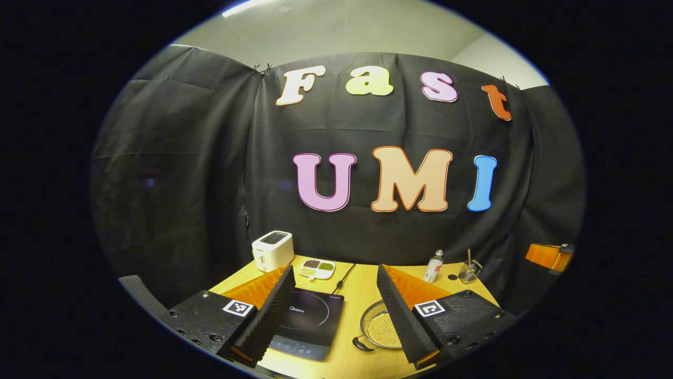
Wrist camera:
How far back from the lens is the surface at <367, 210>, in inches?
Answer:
27.3 in
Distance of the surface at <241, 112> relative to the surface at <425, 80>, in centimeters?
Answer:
97.3 cm
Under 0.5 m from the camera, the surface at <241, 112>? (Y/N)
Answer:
N
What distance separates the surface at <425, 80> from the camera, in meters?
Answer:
0.518 m
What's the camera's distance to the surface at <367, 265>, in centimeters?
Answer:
74.8 cm
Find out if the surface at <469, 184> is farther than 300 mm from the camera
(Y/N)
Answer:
Y
